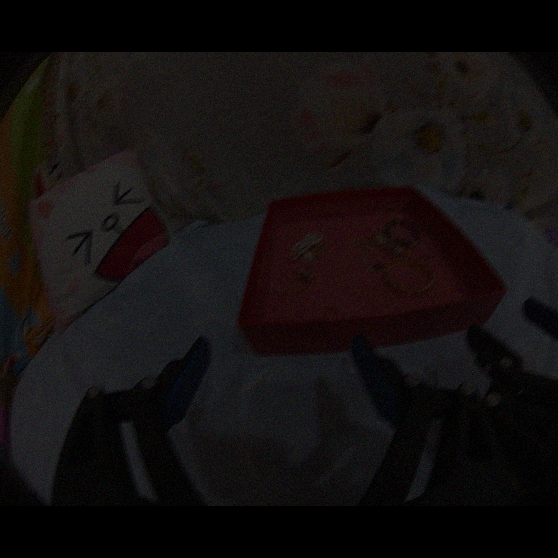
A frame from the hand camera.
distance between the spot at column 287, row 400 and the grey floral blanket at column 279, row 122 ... 0.411 m.
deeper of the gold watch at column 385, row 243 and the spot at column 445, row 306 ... The gold watch at column 385, row 243.
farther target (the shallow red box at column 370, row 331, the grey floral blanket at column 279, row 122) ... The grey floral blanket.
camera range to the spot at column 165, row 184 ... 0.439 m.
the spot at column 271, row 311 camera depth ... 0.221 m.
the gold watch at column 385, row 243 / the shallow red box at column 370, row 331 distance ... 0.157 m.
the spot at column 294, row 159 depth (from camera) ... 0.369 m.
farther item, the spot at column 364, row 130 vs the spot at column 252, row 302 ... The spot at column 364, row 130.
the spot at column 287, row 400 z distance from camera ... 0.142 m.
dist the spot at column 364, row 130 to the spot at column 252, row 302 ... 0.356 m.
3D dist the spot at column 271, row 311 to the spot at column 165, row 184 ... 0.437 m.
